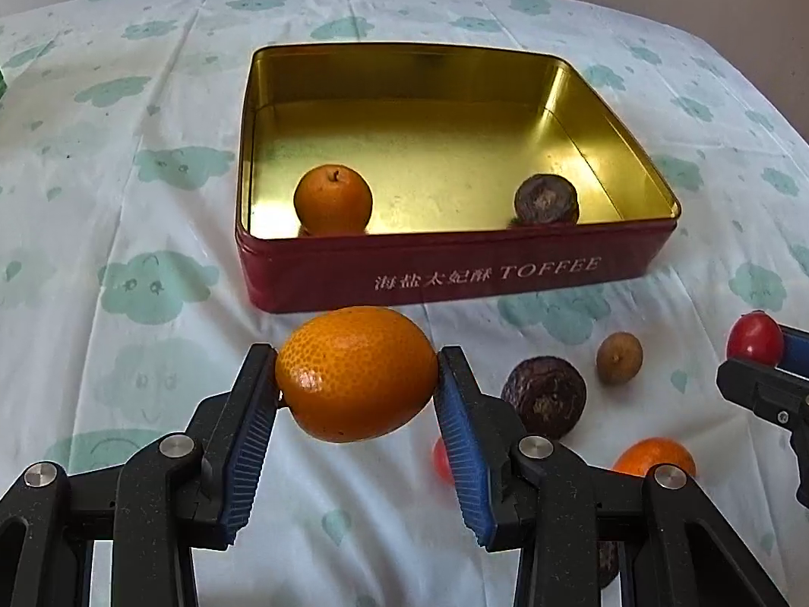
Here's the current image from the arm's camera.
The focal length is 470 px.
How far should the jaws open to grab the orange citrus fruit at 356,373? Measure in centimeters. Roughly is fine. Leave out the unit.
4

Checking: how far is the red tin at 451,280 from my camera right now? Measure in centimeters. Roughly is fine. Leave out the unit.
22

